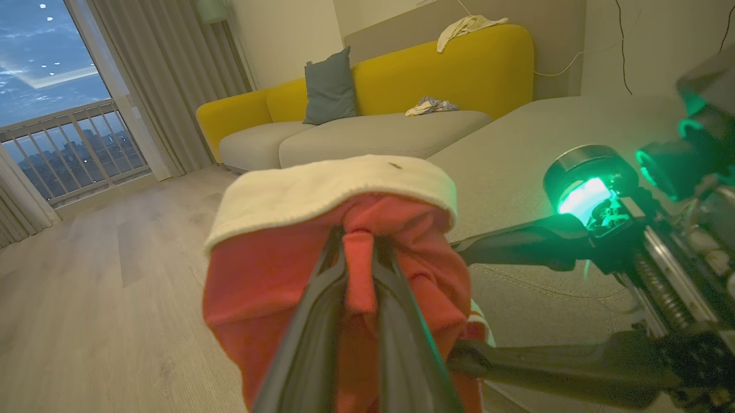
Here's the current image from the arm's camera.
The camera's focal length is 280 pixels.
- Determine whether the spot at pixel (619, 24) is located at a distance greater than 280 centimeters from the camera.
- no
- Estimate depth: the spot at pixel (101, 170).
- The depth is 285.4 centimeters.
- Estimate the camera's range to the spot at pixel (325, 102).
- About 188.5 centimeters.
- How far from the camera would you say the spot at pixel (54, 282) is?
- It's 140.4 centimeters away.
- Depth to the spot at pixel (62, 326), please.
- Somewhere near 104.0 centimeters.
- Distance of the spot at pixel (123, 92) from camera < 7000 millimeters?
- yes
